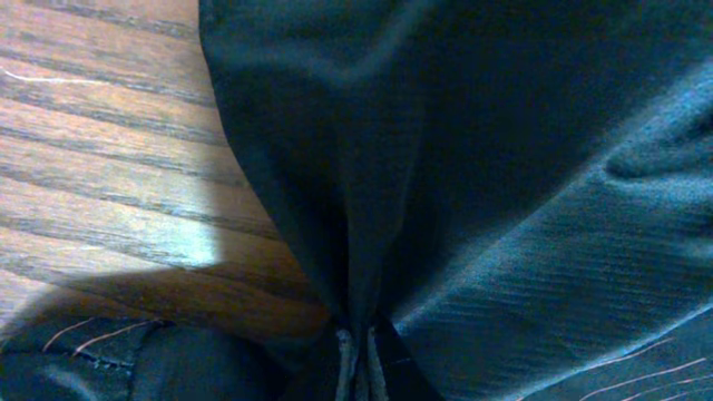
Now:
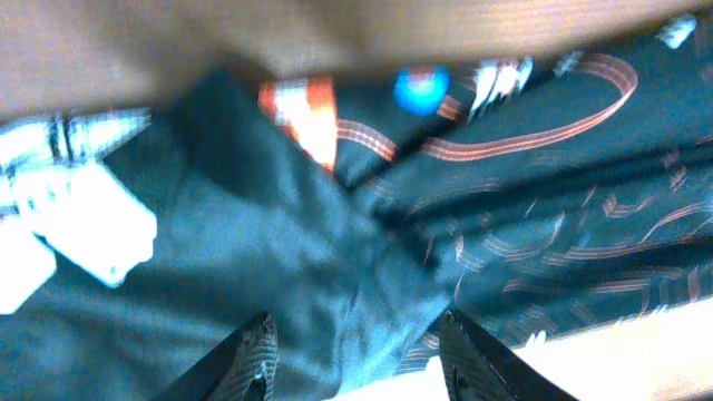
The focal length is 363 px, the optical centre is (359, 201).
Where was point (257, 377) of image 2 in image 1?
on the gripper
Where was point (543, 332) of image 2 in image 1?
out of view
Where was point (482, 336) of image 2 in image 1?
on the gripper
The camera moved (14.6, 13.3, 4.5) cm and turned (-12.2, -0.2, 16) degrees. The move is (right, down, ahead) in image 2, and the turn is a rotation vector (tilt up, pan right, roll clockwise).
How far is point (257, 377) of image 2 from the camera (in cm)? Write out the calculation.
In image 1: it moves with the camera, so can't triangulate
Depth by eye ≈ 7.9 cm
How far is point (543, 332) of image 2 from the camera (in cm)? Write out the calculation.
In image 1: out of view, so can't triangulate
Depth by eye ≈ 22.2 cm
